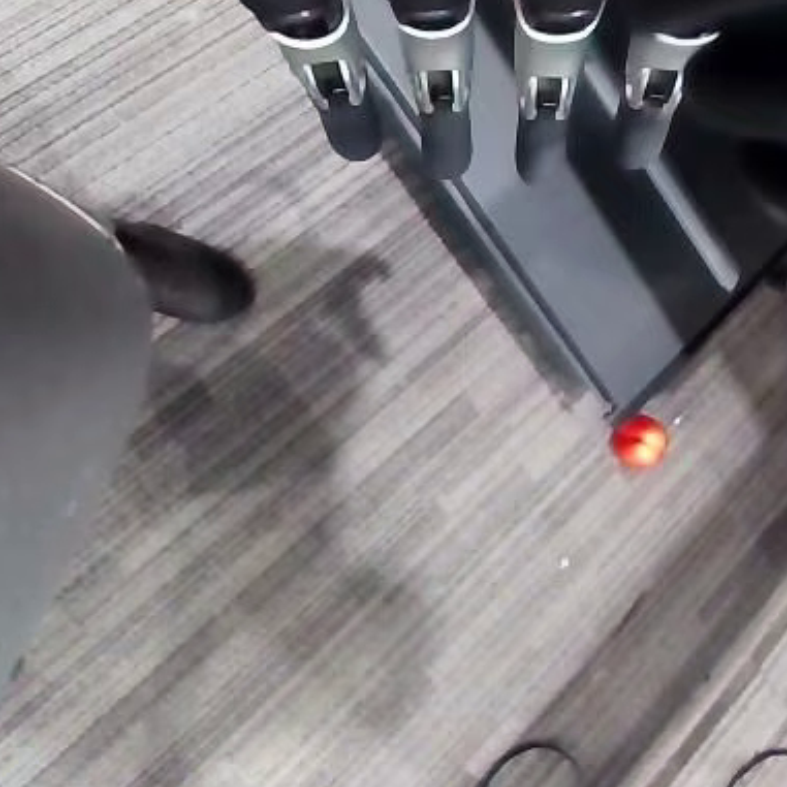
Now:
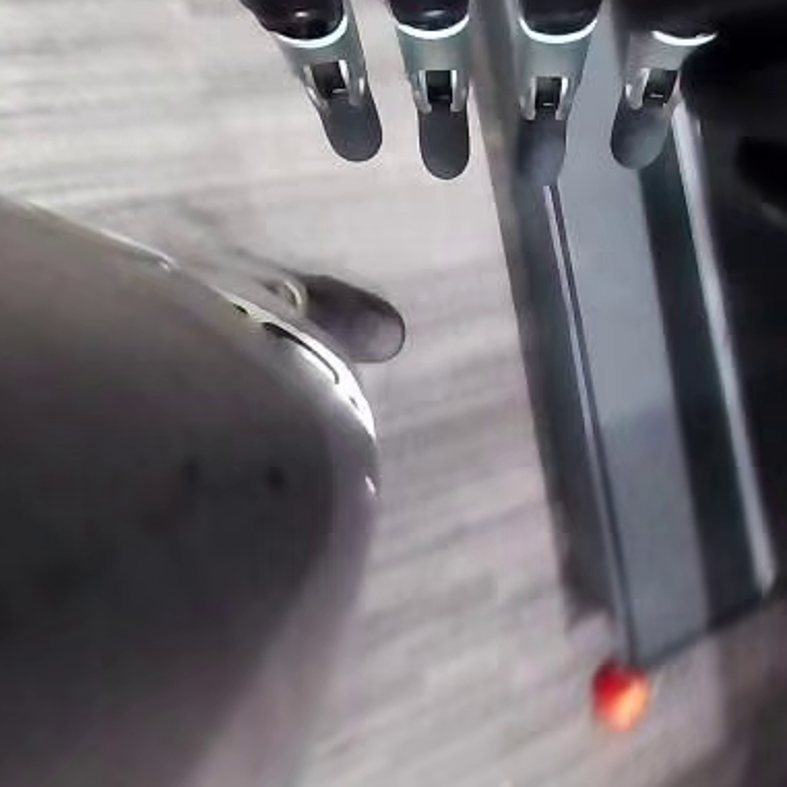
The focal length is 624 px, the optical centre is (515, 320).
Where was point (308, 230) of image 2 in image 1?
[81, 130]
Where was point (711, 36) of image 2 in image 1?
on the gripper
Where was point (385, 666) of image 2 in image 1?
[400, 511]
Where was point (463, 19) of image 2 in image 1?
on the gripper
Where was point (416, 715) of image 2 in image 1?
[451, 539]
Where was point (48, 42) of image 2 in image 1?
out of view
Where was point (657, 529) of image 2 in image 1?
[591, 282]
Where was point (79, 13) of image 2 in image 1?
out of view
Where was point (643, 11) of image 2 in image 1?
on the gripper
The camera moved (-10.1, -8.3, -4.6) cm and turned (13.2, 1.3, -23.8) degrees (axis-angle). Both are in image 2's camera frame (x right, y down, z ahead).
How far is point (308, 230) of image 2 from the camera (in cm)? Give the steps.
Match in image 1: (81, 130)
Lens distortion: small
Corrected for the turn = (81, 130) rotated by (-13.2, -1.3, 23.8) degrees = (171, 124)
Parallax in x = 171 - 308 = -137 px
Pixels from centre = 171 - 515 = -344 px
Depth = (focal length * move right - pixels from centre * move ahead) / parallax = (624 * (-10.1) - (-344) * (-4.6)) / (-137) = (-6302.4 - 1582.4) / (-137) = -7884.8 / (-137) = 57.6 cm
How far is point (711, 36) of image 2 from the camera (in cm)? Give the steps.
Match in image 1: it moves with the camera, so can't triangulate
Depth ~ 6.7 cm
